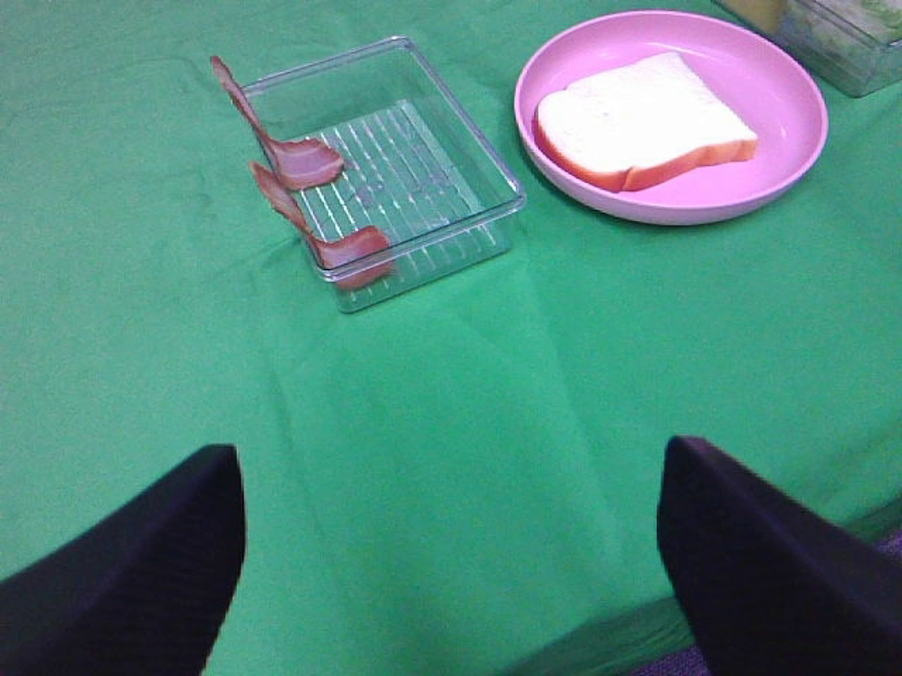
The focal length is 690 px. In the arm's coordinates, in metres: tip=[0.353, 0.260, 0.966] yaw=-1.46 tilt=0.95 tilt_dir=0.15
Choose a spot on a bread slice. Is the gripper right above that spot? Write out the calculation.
Bread slice: pixel (627, 127)
Spot straight below the gripper: (461, 664)
Gap right in the picture ~ 0.117 m
Gap up in the picture ~ 0.325 m
Picture right, in the arm's axes = (cos(yaw), sin(yaw)) = (cos(-1.46), sin(-1.46)) = (0.111, -0.994)
Picture up, in the arm's axes = (-sin(yaw), cos(yaw)) = (0.994, 0.111)
Move = gap right * picture right + gap up * picture up = 0.117 * (0.111, -0.994) + 0.325 * (0.994, 0.111) = (0.336, -0.080) m
New position = tip + move = (0.353, 0.260) + (0.336, -0.080) = (0.689, 0.180) m
Length of the move = sqrt(0.336**2 + (-0.080)**2) = 0.345 m
Lined up (within 0.02 m)? 0.345 >= 0.02, so no
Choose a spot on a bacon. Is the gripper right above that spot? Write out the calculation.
Bacon: pixel (368, 240)
Spot straight below the gripper: (461, 664)
Gap right in the picture ~ -0.059 m
Gap up in the picture ~ 0.248 m
Picture right, in the arm's axes = (cos(yaw), sin(yaw)) = (cos(-1.46), sin(-1.46)) = (0.111, -0.994)
Picture up, in the arm's axes = (-sin(yaw), cos(yaw)) = (0.994, 0.111)
Move = gap right * picture right + gap up * picture up = -0.059 * (0.111, -0.994) + 0.248 * (0.994, 0.111) = (0.240, 0.086) m
New position = tip + move = (0.353, 0.260) + (0.240, 0.086) = (0.593, 0.346) m
Length of the move = sqrt(0.240**2 + 0.086**2) = 0.255 m
Lined up (within 0.02 m)? 0.255 >= 0.02, so no
